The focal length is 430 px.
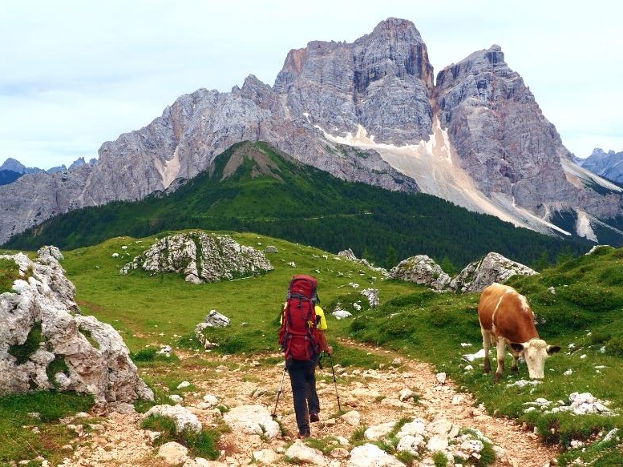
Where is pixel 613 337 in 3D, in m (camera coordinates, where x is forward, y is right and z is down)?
(21.58, 14.67, 5.09)

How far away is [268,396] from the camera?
18.4 m

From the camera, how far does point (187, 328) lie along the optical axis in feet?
127

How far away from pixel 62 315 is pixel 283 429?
8798 millimetres

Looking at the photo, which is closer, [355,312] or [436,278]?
[355,312]

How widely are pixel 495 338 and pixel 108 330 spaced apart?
55.2 feet

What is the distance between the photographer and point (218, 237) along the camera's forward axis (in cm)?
7774

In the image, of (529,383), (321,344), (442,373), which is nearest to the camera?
(321,344)

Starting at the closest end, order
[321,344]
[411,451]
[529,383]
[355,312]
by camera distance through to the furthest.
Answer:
[411,451], [321,344], [529,383], [355,312]

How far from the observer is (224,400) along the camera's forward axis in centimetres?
1789

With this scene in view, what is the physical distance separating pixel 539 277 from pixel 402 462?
30076mm

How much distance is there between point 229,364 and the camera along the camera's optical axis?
2649 cm

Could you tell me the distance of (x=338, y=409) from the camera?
16268 mm

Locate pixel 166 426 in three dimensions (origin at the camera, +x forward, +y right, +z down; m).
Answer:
(12.96, -4.44, 5.90)

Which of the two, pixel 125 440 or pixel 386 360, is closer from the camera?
pixel 125 440

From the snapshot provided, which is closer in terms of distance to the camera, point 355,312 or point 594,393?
point 594,393

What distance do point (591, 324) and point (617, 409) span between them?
14.1 m

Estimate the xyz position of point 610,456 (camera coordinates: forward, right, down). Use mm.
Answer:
(10618, 7146, 5366)

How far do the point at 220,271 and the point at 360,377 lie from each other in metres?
51.1

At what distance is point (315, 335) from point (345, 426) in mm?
3366

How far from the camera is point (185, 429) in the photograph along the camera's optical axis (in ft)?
42.0

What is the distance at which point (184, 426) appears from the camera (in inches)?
506

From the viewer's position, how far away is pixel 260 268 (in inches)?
2960
